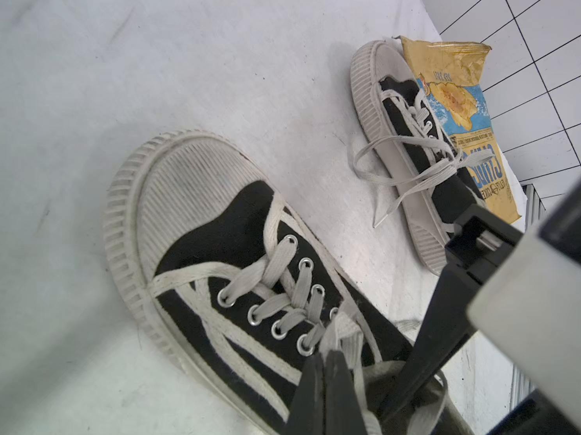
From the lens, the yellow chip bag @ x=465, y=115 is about 373 mm away.
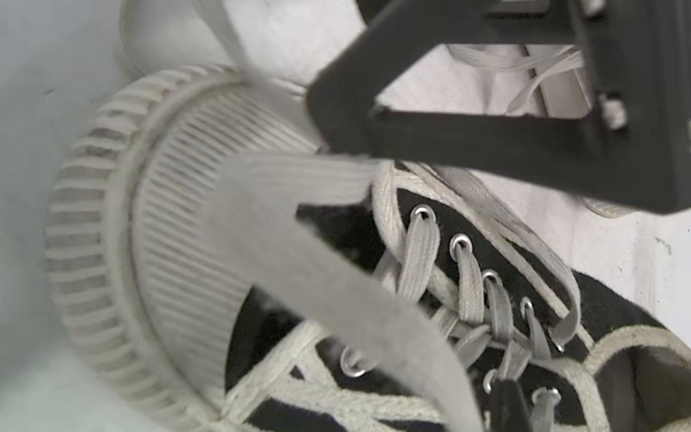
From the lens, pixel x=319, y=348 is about 124 mm away.
